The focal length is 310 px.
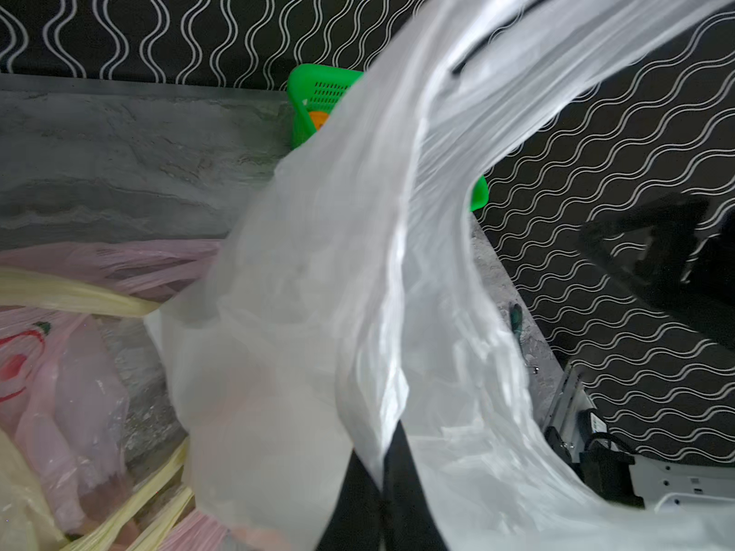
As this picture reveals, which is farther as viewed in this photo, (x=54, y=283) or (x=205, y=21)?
(x=205, y=21)

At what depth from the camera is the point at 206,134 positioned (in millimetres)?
413

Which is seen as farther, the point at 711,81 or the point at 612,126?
the point at 612,126

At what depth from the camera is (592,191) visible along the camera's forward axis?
59.5 cm

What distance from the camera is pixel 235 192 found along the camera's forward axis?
0.407m

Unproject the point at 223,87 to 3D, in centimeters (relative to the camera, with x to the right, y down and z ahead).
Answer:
(-21.7, -26.7, 47.0)

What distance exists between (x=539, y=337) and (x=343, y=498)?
75.6cm

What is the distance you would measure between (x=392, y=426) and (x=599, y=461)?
540 millimetres

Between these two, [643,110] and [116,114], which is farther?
[643,110]

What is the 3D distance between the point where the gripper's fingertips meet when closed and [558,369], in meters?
0.758

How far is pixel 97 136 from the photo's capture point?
1.125 feet

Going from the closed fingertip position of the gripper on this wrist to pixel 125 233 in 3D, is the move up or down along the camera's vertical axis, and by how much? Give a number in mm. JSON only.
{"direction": "up", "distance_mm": 86}

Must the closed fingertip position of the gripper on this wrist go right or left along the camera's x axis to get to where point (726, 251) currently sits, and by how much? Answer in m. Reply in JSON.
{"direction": "right", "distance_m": 0.205}

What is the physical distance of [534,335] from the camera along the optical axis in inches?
27.06

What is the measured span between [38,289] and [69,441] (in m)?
0.111

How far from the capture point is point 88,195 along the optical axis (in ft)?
1.051

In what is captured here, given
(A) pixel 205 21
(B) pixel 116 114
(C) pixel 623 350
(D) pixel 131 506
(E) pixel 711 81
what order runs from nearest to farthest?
(D) pixel 131 506, (B) pixel 116 114, (A) pixel 205 21, (E) pixel 711 81, (C) pixel 623 350

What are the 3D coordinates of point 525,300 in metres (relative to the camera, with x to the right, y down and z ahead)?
(0.410, 0.059, 0.772)

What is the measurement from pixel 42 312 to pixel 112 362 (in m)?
0.064

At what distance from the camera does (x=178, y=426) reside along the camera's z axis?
29.8 centimetres

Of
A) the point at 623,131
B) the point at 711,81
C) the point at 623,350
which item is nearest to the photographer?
the point at 711,81

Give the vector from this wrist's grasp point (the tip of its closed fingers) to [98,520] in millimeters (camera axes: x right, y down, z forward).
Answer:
(-198, 119, 146)

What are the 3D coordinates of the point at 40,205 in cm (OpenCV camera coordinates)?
(-29.6, -6.1, 29.8)

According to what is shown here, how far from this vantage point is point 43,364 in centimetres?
26.5

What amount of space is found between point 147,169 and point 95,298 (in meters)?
0.157

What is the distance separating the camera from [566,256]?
26.33 inches

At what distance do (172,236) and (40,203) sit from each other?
10.2 centimetres
